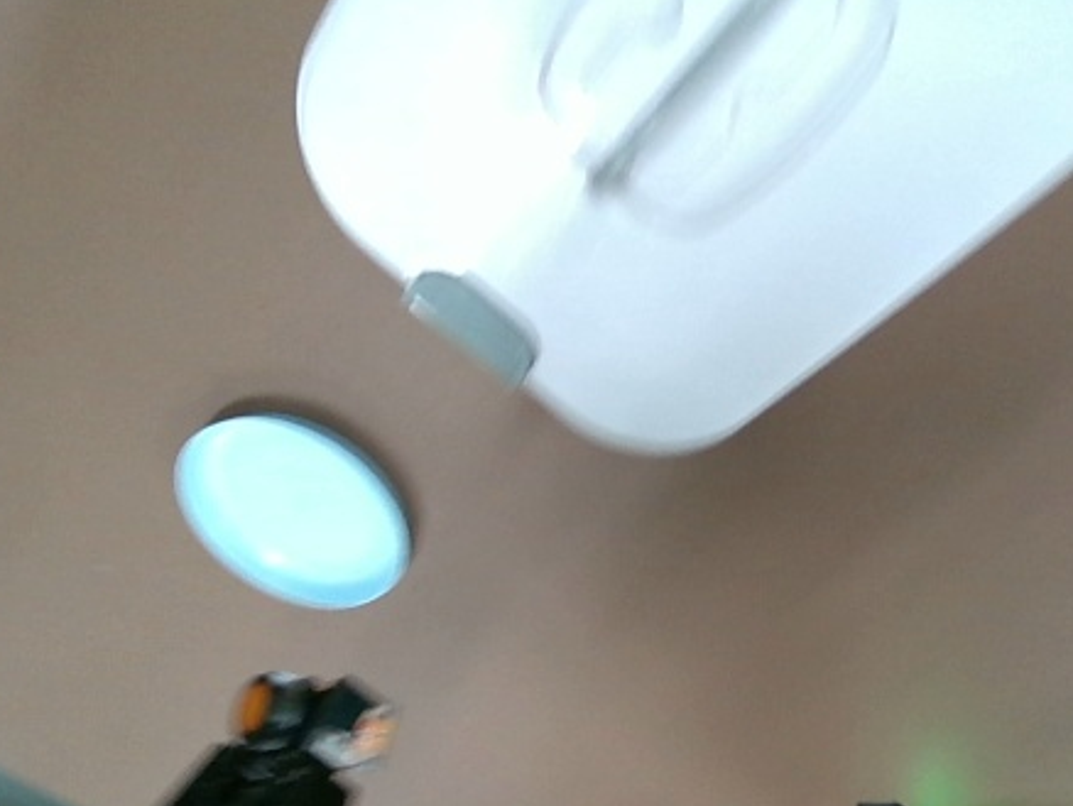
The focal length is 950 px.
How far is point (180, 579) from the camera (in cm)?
83.5
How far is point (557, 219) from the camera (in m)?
0.387
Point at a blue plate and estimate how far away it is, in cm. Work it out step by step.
Pixel: (290, 508)
Endpoints: (180, 451), (407, 565)
Size in pixels = √((407 − 180)² + (565 − 451)²) = 254 px
True size ≈ 19.3 cm
Distance = focal length × true size ÷ size in pixels = 950 × 19.3 ÷ 254 = 72.2 cm
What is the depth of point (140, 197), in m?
0.607
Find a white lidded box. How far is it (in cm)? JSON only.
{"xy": [834, 133], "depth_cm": 34.6}
